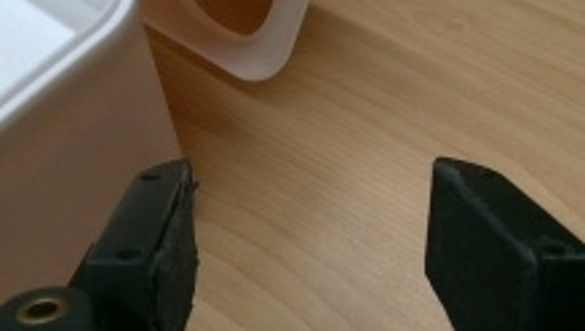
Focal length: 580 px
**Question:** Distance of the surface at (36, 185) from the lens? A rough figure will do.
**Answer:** 16 centimeters

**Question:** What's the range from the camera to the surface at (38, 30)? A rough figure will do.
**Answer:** 19 centimeters

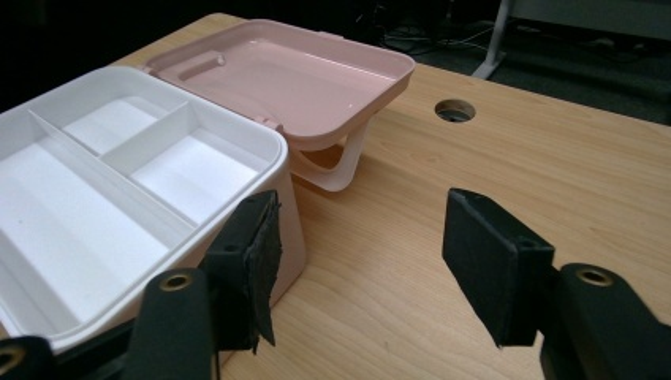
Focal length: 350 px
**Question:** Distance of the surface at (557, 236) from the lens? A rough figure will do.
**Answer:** 30 centimeters

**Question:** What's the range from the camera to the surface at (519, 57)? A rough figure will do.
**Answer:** 174 centimeters

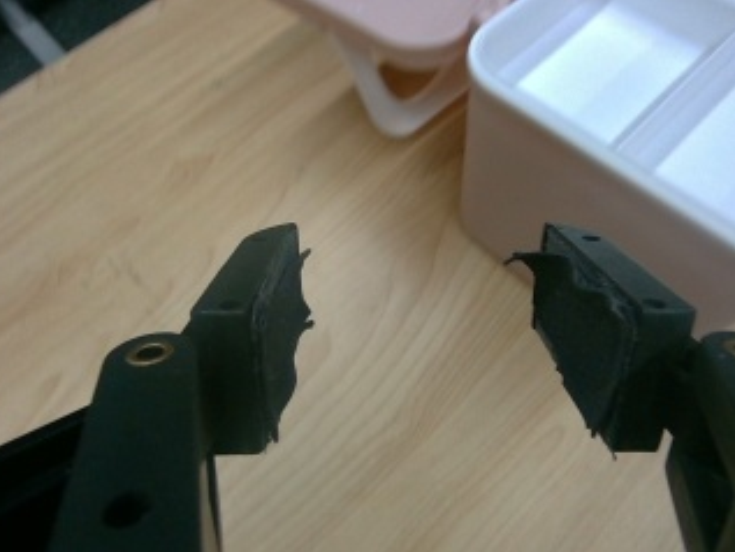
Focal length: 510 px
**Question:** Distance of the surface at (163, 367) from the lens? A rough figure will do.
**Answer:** 7 centimeters

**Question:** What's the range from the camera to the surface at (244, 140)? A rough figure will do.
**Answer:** 37 centimeters

